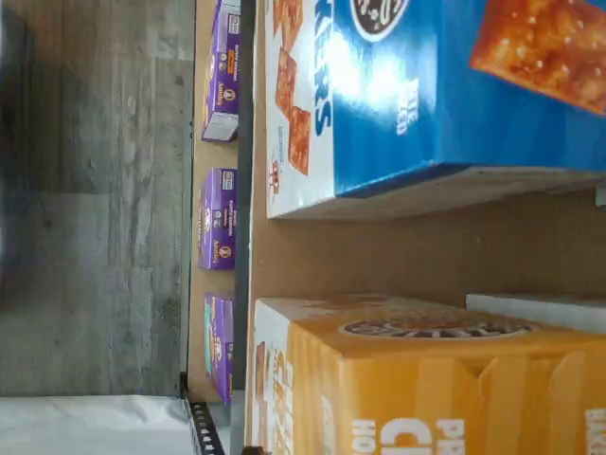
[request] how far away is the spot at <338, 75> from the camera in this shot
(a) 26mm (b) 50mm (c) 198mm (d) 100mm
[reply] (c) 198mm
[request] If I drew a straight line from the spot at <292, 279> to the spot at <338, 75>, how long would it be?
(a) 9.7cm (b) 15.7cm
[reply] (b) 15.7cm
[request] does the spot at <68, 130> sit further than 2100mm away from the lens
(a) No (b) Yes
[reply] (a) No
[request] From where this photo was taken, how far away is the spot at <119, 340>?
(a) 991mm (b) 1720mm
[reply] (a) 991mm
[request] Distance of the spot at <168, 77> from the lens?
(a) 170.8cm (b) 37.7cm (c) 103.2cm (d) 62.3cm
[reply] (c) 103.2cm
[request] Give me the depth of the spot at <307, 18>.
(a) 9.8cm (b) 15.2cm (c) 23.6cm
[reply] (c) 23.6cm
